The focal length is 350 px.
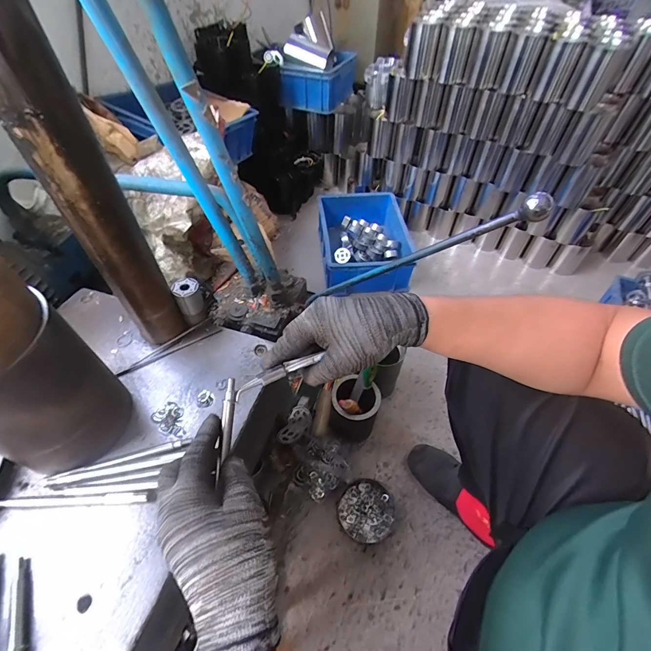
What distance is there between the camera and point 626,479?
407mm

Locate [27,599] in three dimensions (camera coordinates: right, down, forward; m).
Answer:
(-0.289, 0.265, 0.337)

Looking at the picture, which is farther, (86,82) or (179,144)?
(86,82)

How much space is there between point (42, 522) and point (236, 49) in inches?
55.82

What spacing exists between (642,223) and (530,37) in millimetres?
736

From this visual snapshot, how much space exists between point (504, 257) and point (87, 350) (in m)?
1.337

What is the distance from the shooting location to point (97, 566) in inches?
13.95

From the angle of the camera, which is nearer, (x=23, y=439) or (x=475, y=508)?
(x=23, y=439)

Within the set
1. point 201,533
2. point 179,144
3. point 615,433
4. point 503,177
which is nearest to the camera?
point 201,533

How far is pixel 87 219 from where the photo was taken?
0.359 metres

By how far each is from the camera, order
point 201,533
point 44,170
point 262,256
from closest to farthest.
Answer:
point 201,533 < point 44,170 < point 262,256

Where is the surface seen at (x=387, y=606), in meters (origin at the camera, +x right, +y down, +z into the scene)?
(0.121, 0.546, 0.678)

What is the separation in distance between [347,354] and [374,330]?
1.42 inches

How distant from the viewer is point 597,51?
87.6 centimetres

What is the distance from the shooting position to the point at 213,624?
239mm

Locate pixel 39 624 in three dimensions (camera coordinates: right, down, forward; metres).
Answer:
(-0.269, 0.281, 0.327)

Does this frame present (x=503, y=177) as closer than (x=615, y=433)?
No

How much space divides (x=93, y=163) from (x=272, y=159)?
3.892ft

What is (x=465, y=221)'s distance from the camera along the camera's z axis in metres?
1.326

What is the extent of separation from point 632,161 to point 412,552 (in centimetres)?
129.3

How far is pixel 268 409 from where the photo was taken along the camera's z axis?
730mm

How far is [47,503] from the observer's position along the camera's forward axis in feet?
1.264

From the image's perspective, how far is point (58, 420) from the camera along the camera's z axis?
1.156ft
